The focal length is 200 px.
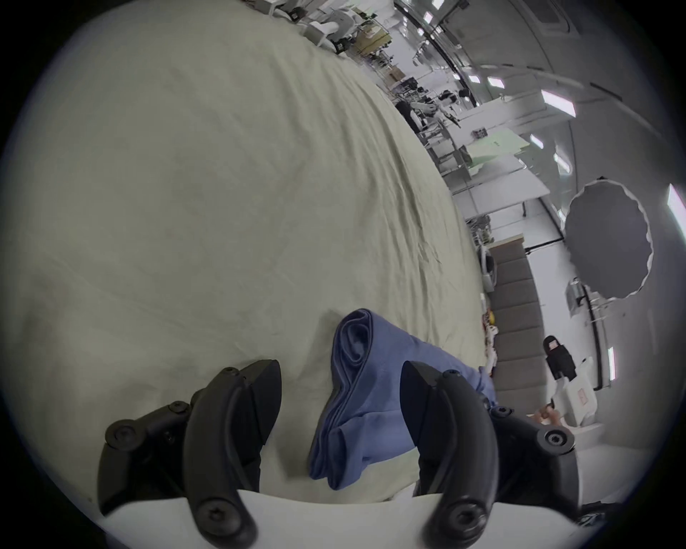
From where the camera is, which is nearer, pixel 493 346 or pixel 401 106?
pixel 493 346

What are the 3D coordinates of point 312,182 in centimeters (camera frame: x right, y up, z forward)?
(-2.5, 7.7, 15.6)

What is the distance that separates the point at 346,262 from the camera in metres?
0.16

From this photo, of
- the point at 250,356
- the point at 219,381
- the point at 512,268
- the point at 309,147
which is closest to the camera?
the point at 219,381

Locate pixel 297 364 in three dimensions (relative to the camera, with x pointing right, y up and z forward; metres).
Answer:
(-0.027, -0.052, 0.110)

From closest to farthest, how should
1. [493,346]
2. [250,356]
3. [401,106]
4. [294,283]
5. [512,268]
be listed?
[250,356] → [294,283] → [493,346] → [512,268] → [401,106]

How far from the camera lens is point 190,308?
7.6 centimetres

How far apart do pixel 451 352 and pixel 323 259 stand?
1.049 feet

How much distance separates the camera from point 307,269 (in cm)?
13.2

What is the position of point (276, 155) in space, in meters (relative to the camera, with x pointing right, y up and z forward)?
(-0.051, 0.092, 0.134)

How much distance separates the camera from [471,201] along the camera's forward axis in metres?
2.80

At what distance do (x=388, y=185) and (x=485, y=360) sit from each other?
2.950ft

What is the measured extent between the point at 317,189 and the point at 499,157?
4763mm

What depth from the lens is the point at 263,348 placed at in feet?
0.32

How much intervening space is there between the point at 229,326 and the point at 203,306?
0.02 m

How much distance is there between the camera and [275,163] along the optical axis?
0.13m

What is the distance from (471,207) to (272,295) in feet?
11.59

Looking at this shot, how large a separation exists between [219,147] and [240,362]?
0.13 metres

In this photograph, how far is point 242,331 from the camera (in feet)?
0.30

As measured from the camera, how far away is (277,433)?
0.09 m

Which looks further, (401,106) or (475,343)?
(401,106)

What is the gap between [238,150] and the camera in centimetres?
11.0
